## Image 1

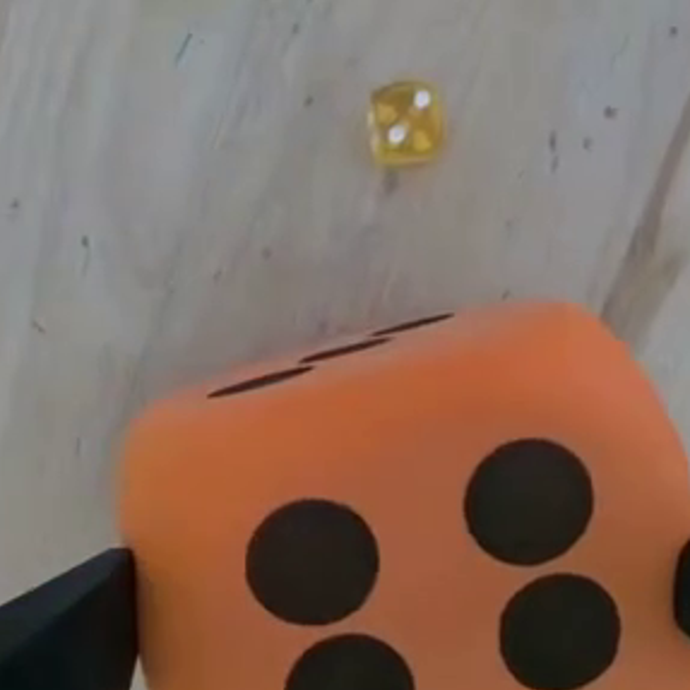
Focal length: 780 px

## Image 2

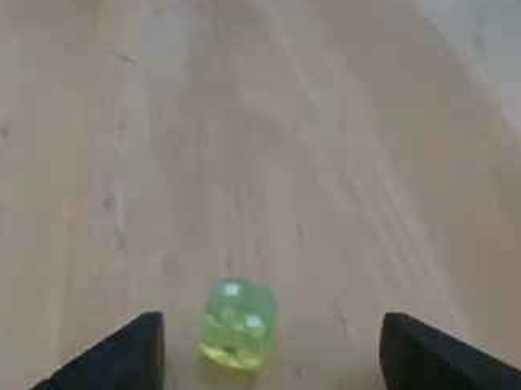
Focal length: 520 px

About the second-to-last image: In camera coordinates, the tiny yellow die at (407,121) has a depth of 14.5 cm.
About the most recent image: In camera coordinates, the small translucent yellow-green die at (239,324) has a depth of 10.4 cm.
